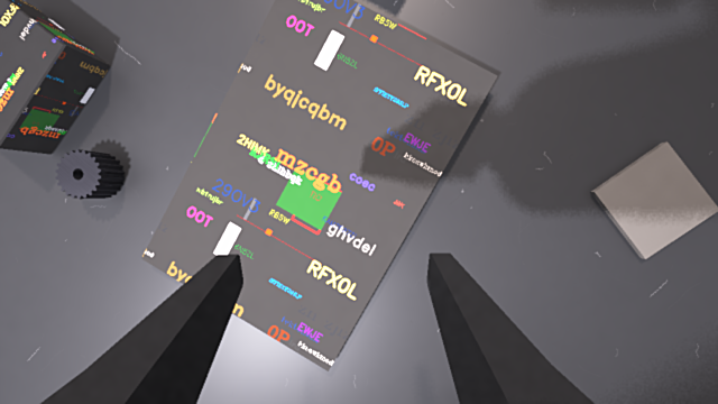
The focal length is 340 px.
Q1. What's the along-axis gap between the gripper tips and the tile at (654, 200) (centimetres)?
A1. 7.9 cm

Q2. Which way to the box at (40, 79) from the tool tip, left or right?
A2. left

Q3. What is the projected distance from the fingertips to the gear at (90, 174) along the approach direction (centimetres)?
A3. 10.2 cm

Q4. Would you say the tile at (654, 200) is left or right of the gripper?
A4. right

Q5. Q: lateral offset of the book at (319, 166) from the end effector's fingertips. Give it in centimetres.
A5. 1.4 cm to the left

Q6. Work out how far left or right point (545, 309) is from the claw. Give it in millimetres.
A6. 120 mm to the right

